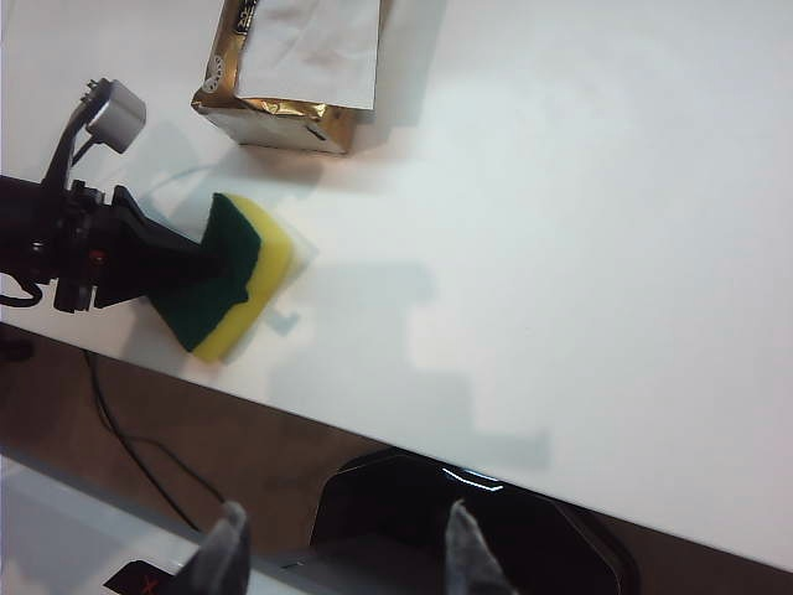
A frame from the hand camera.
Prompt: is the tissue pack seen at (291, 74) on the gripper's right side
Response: no

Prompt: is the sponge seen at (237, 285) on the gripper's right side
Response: no

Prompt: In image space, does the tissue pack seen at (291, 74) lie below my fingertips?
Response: No.

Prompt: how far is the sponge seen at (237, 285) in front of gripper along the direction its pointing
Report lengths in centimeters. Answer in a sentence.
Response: The gripper's remaining advance to be level with the sponge seen at (237, 285) is 25.9 cm.

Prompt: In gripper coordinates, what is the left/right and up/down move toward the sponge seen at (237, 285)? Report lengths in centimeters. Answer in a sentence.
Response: The alignment correction needed for the sponge seen at (237, 285) in the gripper frame is 10.7 cm to the left and 10.9 cm down.

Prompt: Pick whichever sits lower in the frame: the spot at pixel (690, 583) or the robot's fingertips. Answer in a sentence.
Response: The spot at pixel (690, 583) is lower in the frame.

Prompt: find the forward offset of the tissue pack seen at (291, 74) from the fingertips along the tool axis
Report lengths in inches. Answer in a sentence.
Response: The approach-axis offset between the TCP and the tissue pack seen at (291, 74) is 11.9 in.

